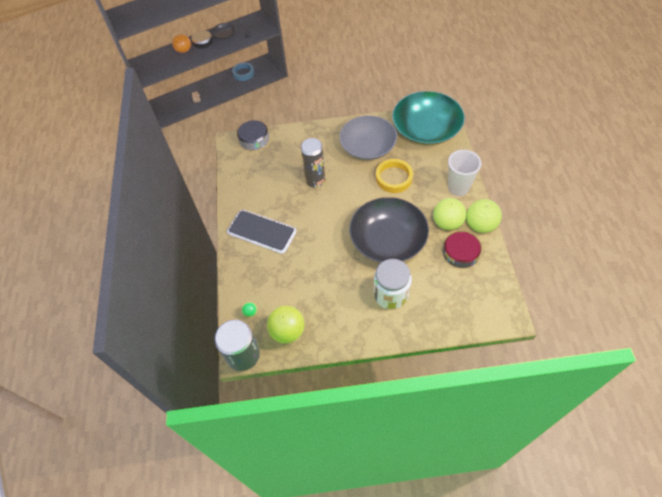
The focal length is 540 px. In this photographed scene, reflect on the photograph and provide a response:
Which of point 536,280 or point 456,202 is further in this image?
point 536,280

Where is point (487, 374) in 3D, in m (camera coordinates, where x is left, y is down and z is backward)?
(-0.235, 0.189, -0.801)

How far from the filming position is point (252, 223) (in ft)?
4.35

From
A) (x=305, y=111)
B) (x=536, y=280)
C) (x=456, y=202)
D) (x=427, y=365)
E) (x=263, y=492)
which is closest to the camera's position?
(x=456, y=202)

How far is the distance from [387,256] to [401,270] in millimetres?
133

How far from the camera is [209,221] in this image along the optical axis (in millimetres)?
2124

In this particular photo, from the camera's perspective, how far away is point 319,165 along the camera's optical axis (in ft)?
4.30

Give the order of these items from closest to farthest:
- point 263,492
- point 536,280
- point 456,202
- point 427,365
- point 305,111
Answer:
point 456,202 < point 263,492 < point 427,365 < point 536,280 < point 305,111

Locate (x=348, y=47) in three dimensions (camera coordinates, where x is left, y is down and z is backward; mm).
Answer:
(-87, -986, -2627)

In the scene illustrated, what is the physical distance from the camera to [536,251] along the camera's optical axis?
6.497ft

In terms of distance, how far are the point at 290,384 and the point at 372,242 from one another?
2.324 feet

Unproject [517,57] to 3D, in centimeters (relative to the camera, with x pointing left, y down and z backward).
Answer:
(-87.7, -89.9, -252.7)

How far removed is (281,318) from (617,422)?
3.905 feet

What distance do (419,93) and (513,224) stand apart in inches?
31.66

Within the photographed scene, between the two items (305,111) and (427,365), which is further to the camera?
(305,111)

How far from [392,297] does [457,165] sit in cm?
40.7

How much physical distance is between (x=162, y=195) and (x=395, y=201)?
608mm

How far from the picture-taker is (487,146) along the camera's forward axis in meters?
2.25

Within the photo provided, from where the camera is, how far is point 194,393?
146.6cm

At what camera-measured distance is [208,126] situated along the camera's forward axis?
7.862 feet

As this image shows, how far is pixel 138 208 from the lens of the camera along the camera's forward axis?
47.31 inches

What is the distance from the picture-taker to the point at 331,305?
1.21m

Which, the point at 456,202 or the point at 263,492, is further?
the point at 263,492
